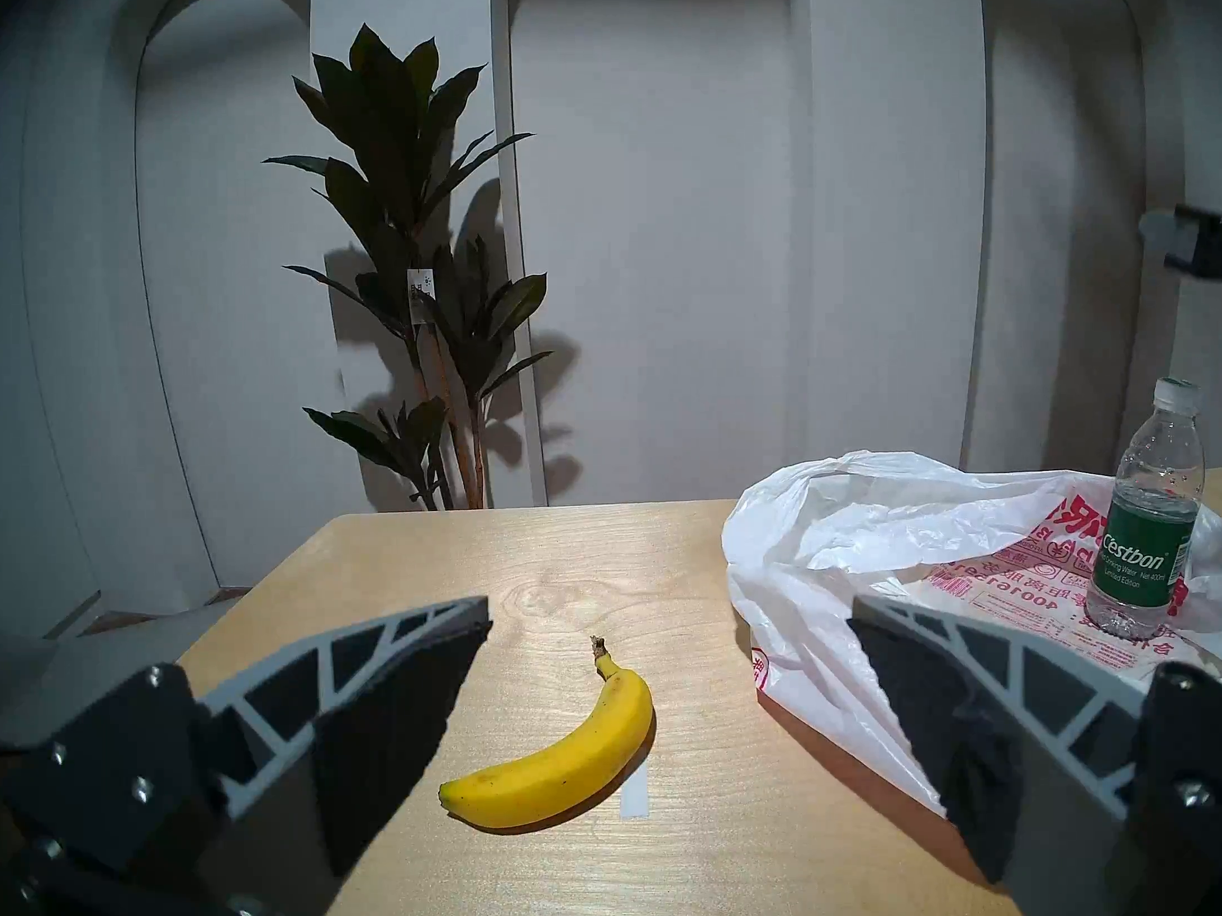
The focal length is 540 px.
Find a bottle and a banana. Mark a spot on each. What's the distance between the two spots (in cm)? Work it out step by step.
Bottle: at (1140, 561), depth: about 33.0 cm
Banana: at (519, 792), depth: about 24.2 cm
Gap across the image: about 40.2 cm
Depth gap = 33.0 - 24.2 = 8.8 cm
Distance = sqrt(gap across the image^2 + depth gap^2) = sqrt(40.2^2 + 8.8^2) = 41.2 cm
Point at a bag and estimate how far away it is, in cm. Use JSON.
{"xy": [1001, 549], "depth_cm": 45.8}
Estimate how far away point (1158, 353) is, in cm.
165.5
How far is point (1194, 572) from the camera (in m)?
0.326
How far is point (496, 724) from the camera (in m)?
0.315
